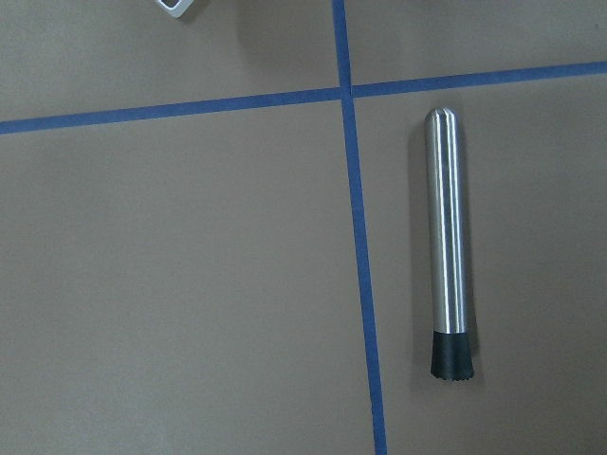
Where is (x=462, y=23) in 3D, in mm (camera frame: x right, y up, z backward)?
(126, 165, -352)

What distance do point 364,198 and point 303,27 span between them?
0.477 feet

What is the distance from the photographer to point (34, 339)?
0.36 metres

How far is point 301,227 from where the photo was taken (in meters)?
0.36

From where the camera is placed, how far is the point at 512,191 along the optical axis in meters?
0.36

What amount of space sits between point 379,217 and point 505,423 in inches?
7.92

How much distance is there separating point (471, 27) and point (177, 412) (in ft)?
1.29

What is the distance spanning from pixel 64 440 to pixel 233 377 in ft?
0.50

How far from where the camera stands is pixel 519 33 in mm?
352

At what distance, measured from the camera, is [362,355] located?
1.192 ft

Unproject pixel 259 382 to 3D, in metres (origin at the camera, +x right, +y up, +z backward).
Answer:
(-0.037, -0.126, -0.365)

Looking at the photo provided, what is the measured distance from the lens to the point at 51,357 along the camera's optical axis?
0.36 m

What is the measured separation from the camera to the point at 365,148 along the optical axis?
0.36m

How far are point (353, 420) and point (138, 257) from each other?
0.728ft

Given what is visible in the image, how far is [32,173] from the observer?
357 millimetres

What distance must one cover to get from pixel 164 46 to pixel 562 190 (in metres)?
0.34

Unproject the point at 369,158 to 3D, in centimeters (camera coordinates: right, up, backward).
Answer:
(5.3, 5.8, -35.6)

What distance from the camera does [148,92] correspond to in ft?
1.16
